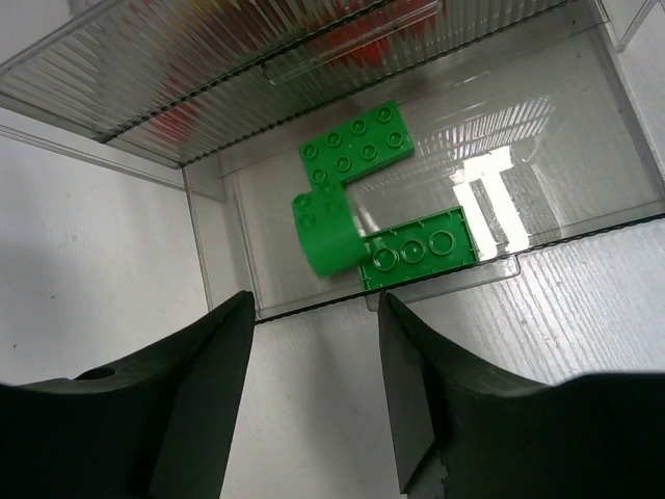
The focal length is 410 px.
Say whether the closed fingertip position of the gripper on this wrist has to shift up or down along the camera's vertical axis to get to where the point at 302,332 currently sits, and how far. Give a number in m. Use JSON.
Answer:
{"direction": "down", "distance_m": 0.032}

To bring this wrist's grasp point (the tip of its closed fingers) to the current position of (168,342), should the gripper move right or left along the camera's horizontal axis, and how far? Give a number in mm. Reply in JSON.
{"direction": "left", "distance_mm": 32}

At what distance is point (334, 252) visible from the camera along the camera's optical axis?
22.4cm

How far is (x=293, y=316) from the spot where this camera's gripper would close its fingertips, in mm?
115

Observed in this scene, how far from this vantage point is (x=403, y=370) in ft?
0.323

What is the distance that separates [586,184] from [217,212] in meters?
0.225

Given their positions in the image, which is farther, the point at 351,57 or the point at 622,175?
the point at 622,175

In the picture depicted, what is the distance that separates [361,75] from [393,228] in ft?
0.266

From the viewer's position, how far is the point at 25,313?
0.335m

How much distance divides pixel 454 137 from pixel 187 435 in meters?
0.210

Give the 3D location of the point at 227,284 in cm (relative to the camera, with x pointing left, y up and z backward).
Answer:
(7.2, -1.9, -27.7)

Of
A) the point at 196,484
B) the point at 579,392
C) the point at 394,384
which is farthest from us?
the point at 394,384

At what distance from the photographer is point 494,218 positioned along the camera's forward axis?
22.6cm

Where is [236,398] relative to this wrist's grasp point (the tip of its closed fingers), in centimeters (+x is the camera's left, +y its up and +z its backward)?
(2.3, -2.7, 2.6)

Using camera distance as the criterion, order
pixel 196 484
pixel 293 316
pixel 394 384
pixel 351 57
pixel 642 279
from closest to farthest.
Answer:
pixel 196 484
pixel 394 384
pixel 351 57
pixel 642 279
pixel 293 316

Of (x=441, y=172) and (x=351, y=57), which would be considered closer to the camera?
(x=351, y=57)

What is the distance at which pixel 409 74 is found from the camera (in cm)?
24.4

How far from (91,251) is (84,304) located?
0.042 metres

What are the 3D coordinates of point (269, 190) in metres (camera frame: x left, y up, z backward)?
(0.042, 0.043, -0.270)

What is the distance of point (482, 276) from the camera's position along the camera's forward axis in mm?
180

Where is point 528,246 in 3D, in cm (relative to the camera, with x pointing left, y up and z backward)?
(-10.6, 0.5, -21.9)

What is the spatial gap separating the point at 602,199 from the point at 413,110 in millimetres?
114

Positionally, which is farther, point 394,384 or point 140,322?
point 140,322

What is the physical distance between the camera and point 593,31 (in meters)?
0.216

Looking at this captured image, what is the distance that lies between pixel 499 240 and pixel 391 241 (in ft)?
0.195

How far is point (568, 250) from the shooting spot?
21.3cm

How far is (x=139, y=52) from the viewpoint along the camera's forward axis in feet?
0.448
